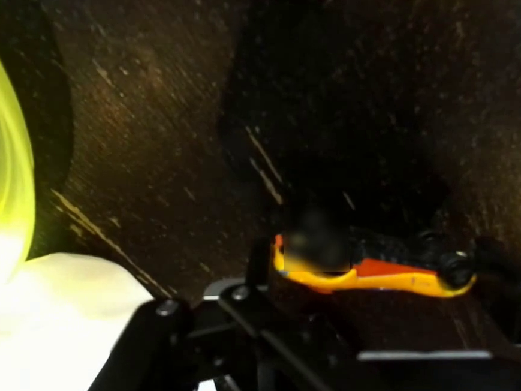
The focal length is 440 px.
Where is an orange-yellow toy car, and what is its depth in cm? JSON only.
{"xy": [357, 259], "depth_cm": 14.6}
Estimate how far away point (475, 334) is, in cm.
22.4
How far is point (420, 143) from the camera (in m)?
0.15
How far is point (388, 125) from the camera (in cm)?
14.6
